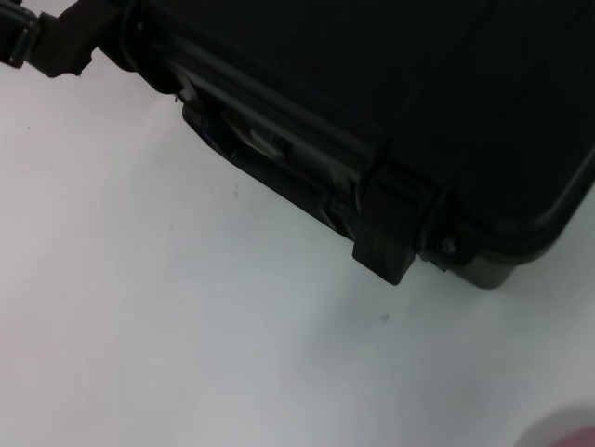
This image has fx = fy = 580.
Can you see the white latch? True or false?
false

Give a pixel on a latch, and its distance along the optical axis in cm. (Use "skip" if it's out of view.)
(x=390, y=244), 22 centimeters

